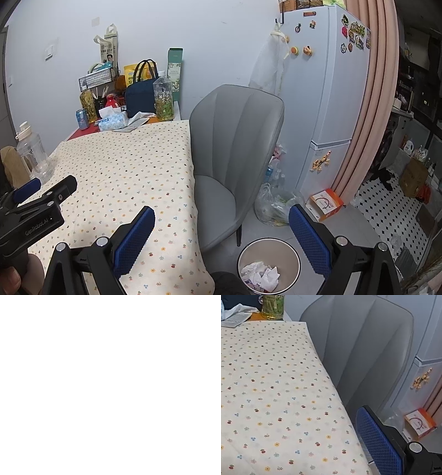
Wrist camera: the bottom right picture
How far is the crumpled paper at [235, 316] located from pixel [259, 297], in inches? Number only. 5.0
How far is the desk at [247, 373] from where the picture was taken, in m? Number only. 0.402
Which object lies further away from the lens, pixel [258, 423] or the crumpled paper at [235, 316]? crumpled paper at [235, 316]
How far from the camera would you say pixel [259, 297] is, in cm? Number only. 66.2
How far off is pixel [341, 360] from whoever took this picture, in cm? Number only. 78.6
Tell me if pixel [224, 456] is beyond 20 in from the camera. No
